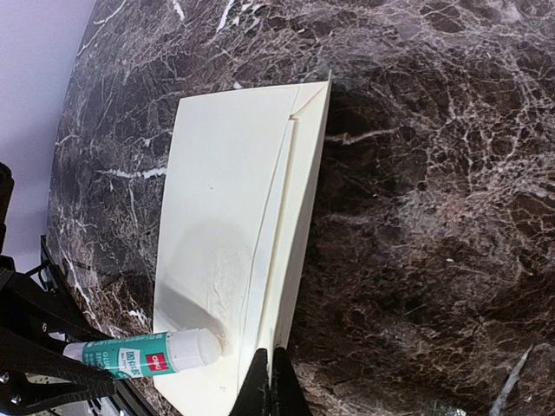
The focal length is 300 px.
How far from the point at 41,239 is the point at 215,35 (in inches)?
21.36

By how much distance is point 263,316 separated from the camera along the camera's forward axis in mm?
130

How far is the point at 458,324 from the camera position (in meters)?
0.09

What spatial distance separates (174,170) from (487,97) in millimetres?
170

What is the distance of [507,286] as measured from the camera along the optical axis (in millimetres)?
76

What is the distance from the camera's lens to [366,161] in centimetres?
11.0

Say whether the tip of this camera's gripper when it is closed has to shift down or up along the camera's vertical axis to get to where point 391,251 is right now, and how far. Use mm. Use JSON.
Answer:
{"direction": "up", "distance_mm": 36}

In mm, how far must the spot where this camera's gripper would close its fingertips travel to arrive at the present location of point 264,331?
36

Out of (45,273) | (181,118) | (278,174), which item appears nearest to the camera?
(278,174)

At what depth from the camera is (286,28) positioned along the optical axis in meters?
0.13

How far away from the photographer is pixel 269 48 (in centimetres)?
14.0

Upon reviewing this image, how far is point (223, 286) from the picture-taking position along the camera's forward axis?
0.15 metres

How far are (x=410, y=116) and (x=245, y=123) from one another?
0.253 feet

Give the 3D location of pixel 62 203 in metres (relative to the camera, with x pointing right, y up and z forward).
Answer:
(-0.305, 0.008, 0.365)

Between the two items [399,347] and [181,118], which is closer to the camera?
[399,347]

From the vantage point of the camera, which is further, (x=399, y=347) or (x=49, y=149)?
(x=49, y=149)

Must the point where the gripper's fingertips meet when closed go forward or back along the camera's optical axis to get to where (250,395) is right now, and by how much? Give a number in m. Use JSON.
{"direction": "back", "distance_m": 0.029}

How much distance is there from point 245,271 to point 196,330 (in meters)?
0.04

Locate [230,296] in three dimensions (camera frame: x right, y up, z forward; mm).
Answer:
(-20, -44, 143)

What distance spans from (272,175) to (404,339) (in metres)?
0.09

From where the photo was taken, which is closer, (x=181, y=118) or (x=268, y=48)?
(x=268, y=48)

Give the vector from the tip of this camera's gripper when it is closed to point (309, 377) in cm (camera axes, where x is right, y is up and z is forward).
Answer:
(1.8, -2.5, 2.7)

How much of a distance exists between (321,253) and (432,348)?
5.9 cm

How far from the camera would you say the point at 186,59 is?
0.18m

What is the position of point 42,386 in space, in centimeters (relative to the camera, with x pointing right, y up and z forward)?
(-13.0, -10.2, 11.4)

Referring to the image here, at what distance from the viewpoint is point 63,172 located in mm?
367

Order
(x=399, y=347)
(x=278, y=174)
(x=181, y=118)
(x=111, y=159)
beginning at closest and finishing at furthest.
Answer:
(x=399, y=347) → (x=278, y=174) → (x=181, y=118) → (x=111, y=159)
